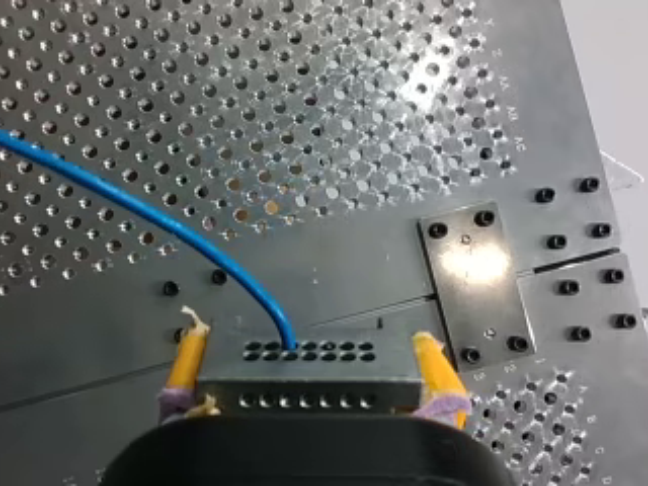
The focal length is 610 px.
In this picture, how far from the camera is the point at 440,63?
A: 393 mm B: 856 mm

A: 393 mm

In the actual world, the point at 646,345 is how far from the point at 440,63?
A: 118 mm B: 33 mm C: 63 mm D: 221 mm

D: 221 mm

I'd like the distance from the camera to the point at 53,213.
A: 239 mm B: 373 mm

B: 373 mm

Can you tell how far the point at 559,67 is from the camera?
A: 832 mm B: 399 mm C: 3617 mm D: 1735 mm

B: 399 mm

Find the depth of the point at 134,37.
A: 181 mm B: 379 mm C: 87 mm

B: 379 mm

Let me know the depth of the point at 533,385.
A: 212 mm B: 387 mm C: 116 mm

B: 387 mm

In this picture, how far from the camera is the point at 507,213?
A: 763 mm B: 392 mm

B: 392 mm

